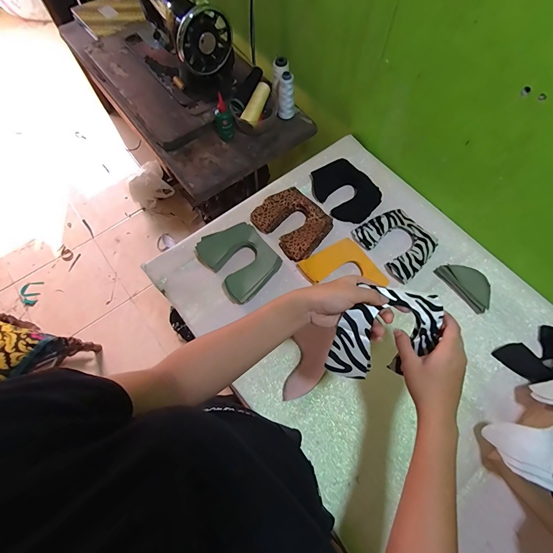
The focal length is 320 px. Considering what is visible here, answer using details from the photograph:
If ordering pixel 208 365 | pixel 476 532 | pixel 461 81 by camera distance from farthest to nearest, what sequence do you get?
1. pixel 461 81
2. pixel 476 532
3. pixel 208 365

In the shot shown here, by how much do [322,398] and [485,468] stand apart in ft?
0.945

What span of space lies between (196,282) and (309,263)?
238 mm

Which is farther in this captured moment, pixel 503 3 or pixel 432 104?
pixel 432 104

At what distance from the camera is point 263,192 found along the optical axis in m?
0.754

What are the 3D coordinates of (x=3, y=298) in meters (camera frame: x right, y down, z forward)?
(-1.286, 0.103, 1.489)

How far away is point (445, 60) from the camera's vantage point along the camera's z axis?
21.50 inches

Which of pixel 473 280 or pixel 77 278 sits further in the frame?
pixel 77 278

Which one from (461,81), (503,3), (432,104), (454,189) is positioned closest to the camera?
(503,3)

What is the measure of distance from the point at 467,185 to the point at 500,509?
22.79 inches

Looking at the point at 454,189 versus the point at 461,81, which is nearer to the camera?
the point at 461,81

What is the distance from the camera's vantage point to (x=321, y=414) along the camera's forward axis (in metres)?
0.571

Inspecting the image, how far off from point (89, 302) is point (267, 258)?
3.900ft

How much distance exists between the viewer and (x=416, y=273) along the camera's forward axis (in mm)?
664

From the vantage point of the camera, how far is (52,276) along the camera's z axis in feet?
5.068

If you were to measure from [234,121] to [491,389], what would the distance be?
0.813m

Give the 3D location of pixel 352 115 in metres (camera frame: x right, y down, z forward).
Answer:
(0.190, -0.404, 0.791)

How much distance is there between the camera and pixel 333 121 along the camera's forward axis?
2.786 feet

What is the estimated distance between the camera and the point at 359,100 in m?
0.748

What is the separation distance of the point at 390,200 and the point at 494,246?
236 millimetres

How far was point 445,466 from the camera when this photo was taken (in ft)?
1.135

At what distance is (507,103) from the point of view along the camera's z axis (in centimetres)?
50.6

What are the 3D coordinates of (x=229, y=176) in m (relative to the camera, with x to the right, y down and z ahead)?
(-0.118, -0.253, 0.799)
